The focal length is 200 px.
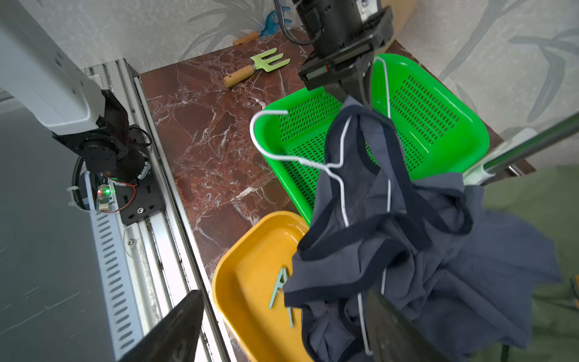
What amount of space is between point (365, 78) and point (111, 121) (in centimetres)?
34.6

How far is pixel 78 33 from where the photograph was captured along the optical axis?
17.57 inches

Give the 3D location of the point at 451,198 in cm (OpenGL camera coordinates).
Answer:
(27.5, -2.5, -33.1)

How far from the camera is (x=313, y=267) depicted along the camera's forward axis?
0.225 m

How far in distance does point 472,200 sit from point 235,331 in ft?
1.334

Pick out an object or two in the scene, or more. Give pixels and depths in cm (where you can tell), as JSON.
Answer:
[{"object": "teal clothespin", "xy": [279, 285]}, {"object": "white wire hanger", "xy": [341, 191]}, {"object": "garden fork", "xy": [256, 67], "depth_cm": 51.3}]

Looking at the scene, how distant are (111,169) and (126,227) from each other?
0.322 ft

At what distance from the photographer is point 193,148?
0.425 metres

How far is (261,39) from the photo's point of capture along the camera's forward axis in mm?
576

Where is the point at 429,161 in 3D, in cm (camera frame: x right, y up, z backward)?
(31.2, 4.2, -43.3)

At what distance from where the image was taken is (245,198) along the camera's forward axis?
0.388m

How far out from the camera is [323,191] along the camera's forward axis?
275 millimetres

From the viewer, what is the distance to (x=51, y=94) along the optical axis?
0.211 metres

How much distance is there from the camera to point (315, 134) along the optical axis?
45.1 cm

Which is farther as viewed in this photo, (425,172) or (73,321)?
(425,172)

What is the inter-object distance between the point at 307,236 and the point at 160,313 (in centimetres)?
25.2

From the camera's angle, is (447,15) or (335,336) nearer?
(335,336)

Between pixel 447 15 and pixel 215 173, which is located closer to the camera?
pixel 215 173
